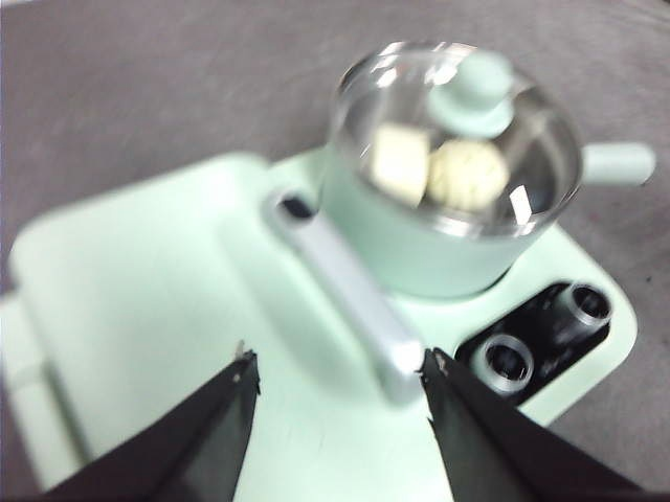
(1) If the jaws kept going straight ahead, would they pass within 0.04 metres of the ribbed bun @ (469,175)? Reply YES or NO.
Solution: NO
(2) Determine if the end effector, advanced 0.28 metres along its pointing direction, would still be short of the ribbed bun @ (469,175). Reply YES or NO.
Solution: NO
